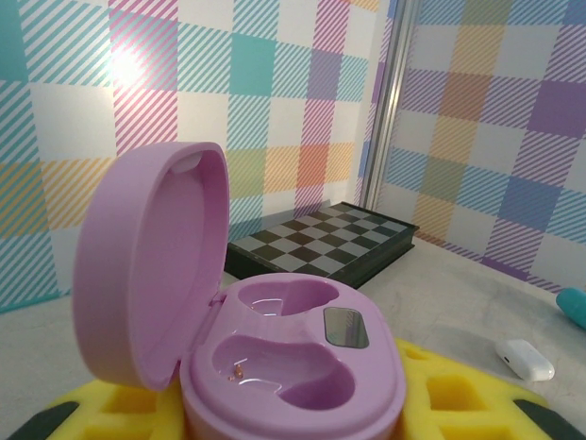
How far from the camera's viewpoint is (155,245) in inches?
2.95

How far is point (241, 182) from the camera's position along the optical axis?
2.148ft

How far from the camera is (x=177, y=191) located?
0.080 meters

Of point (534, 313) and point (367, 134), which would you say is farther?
point (367, 134)

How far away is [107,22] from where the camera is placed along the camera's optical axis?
431 mm

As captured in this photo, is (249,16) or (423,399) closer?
(423,399)

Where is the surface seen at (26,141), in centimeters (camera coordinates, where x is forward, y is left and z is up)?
(41.4, 30.1, 8.9)

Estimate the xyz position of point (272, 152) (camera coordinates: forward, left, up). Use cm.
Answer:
(68.4, 3.8, 12.4)

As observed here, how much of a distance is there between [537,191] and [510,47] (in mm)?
272

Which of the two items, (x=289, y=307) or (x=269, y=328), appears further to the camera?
(x=289, y=307)

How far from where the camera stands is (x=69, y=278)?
1.621ft

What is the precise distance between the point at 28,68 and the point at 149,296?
1.469ft

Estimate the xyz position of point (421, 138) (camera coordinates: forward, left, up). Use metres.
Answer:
(0.839, -0.290, 0.185)

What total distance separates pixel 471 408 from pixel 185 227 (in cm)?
6.9

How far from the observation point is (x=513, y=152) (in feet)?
2.334

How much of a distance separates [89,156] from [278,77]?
0.334 metres

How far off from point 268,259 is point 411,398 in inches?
18.78

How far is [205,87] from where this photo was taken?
0.547 m

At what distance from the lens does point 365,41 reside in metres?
0.763

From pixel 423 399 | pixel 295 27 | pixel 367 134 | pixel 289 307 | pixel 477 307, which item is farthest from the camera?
pixel 367 134

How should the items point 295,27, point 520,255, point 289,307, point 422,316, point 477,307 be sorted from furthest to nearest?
1. point 520,255
2. point 295,27
3. point 477,307
4. point 422,316
5. point 289,307

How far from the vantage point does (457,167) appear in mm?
792

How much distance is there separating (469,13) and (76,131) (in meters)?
0.734
